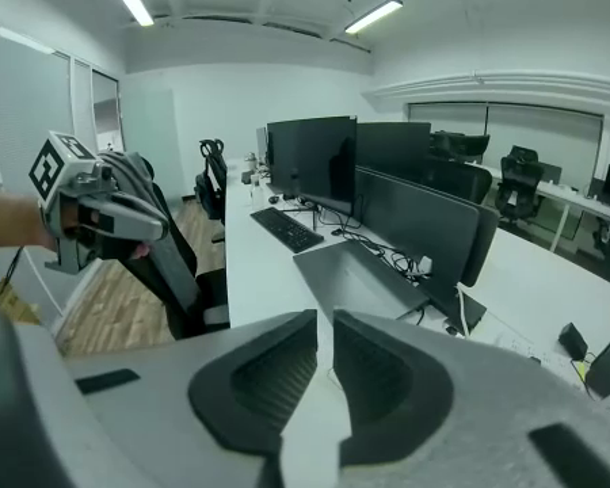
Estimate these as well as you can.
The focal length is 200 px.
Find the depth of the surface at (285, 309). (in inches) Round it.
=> 21 inches
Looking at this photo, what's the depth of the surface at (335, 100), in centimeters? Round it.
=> 371 centimeters
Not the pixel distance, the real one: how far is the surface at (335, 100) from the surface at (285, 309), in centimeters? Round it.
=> 460 centimeters
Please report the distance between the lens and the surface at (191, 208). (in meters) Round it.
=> 3.47 meters
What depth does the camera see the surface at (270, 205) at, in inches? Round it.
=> 48 inches
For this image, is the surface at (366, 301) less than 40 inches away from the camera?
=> yes
